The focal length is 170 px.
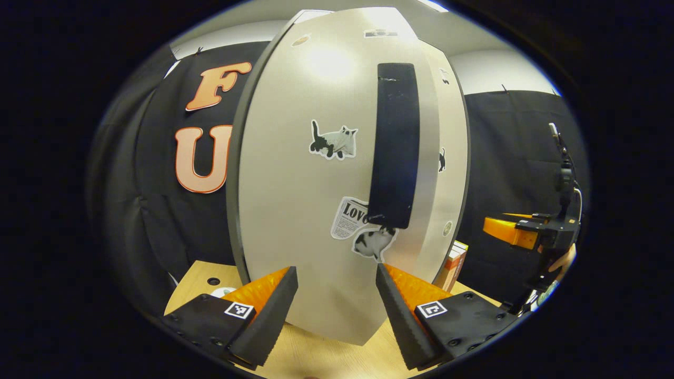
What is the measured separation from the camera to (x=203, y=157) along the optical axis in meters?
0.493

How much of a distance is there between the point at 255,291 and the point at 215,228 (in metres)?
0.661

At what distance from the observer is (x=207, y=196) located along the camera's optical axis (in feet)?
1.728

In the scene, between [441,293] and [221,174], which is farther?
[221,174]

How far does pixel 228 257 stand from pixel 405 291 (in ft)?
2.575

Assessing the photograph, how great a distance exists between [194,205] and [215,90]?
570 mm

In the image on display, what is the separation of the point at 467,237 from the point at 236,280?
1557 millimetres

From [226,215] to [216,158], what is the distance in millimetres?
258

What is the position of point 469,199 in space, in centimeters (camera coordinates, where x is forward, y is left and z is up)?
(107.0, -109.0, -7.3)

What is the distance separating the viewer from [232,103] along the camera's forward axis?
1.645ft

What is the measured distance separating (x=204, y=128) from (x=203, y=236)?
0.517 m

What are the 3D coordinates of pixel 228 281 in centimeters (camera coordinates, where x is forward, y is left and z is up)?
(47.0, 42.8, -40.5)

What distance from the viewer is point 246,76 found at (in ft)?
1.638

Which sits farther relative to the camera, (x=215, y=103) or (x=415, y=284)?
(x=215, y=103)

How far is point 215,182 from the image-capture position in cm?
53.0

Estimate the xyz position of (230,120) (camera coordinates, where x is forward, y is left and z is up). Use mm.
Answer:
(508, 416, 316)

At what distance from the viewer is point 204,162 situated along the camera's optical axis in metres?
0.498

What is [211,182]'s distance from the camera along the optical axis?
1.719ft

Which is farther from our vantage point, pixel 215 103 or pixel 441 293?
pixel 215 103

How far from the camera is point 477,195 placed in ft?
3.325

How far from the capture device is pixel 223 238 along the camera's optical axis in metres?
0.576
